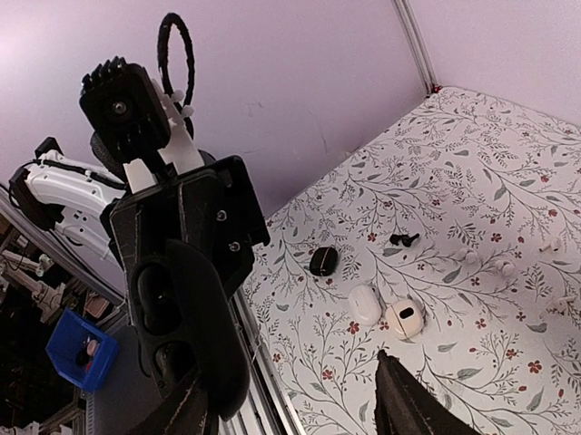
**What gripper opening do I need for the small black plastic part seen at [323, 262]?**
1.7 inches.

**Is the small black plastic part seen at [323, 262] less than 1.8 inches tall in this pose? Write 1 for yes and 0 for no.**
1

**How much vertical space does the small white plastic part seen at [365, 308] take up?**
1.0 inches.

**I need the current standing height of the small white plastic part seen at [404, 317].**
0.9 inches.

